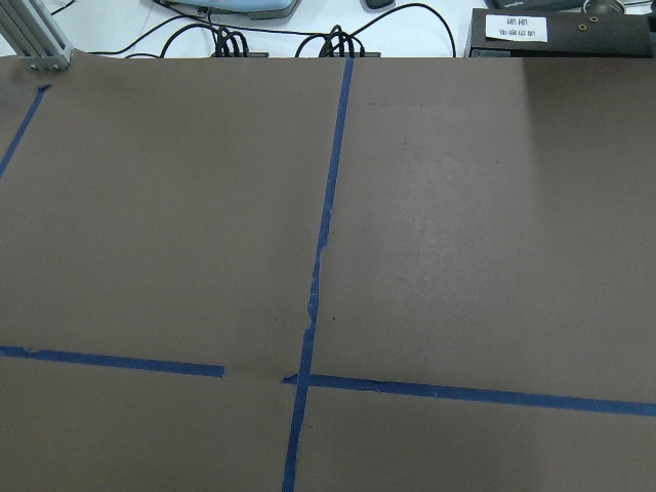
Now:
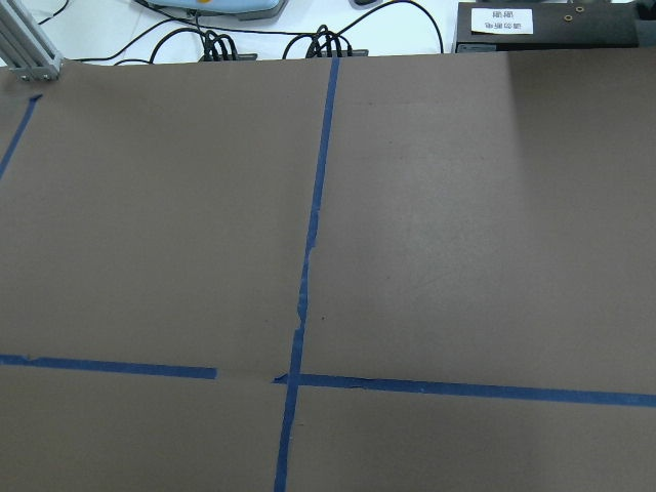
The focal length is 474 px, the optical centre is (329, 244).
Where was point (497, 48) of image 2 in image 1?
[512, 54]
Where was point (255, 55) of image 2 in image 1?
[266, 54]
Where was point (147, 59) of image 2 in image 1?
[157, 54]
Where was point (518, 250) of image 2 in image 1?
[533, 255]
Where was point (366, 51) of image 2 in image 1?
[378, 54]
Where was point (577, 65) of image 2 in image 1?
[593, 73]
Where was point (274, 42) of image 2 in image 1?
[286, 41]
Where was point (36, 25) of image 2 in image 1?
[48, 14]
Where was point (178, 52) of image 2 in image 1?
[189, 48]
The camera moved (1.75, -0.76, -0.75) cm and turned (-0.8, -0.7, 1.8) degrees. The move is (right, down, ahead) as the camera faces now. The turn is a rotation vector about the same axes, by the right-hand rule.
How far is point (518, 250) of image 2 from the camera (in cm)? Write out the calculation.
Match in image 1: (533, 255)
Lens distortion: small
With the camera's turn undone = (533, 255) rotated by (0.8, 0.7, -1.8) degrees = (540, 242)
Parallax in x = 540 - 518 = 22 px
Pixels from centre = 540 - 329 = 211 px
Depth = (focal length * move right - pixels from centre * move ahead) / parallax = (474 * 1.75 - 211 * (-0.75)) / 22 = (829.5 - (-158.25)) / 22 = 987.75 / 22 = 44.9 cm
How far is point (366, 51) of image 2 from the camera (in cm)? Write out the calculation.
Match in image 1: (378, 54)
Lens distortion: small
With the camera's turn undone = (378, 54) rotated by (0.8, 0.7, -1.8) degrees = (378, 44)
Parallax in x = 378 - 366 = 12 px
Pixels from centre = 378 - 329 = 49 px
Depth = (focal length * move right - pixels from centre * move ahead) / parallax = (474 * 1.75 - 49 * (-0.75)) / 12 = (829.5 - (-36.75)) / 12 = 866.25 / 12 = 72.2 cm
